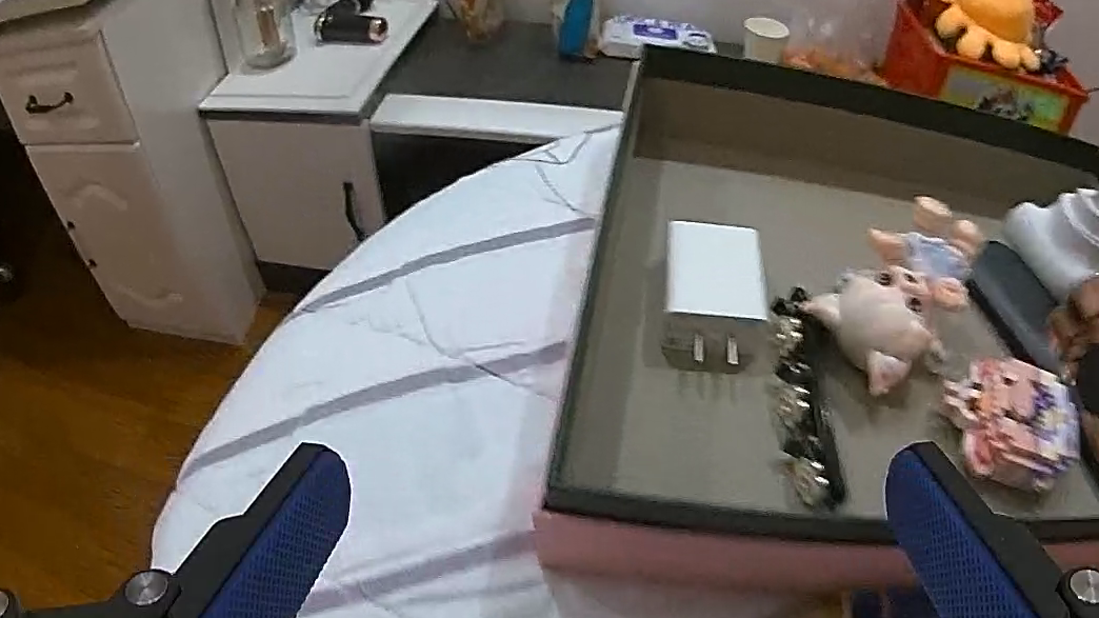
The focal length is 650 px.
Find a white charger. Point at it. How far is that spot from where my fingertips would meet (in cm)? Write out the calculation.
Where the fingertips would meet: at (610, 430), depth: about 13.1 cm
White charger: at (718, 287), depth: about 24.6 cm
Ahead = object depth - fingertip depth = 24.6 - 13.1 = 11.5 cm
Right of the fingertips: about 4.1 cm
Down from the fingertips: about -2.5 cm
Straight-line distance = sqrt(ahead^2 + right^2 + down^2) = sqrt(11.5^2 + 4.1^2 + (-2.5)^2) = 12.5 cm
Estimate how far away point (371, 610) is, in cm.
17.1
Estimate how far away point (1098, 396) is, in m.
0.129
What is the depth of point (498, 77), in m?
0.988
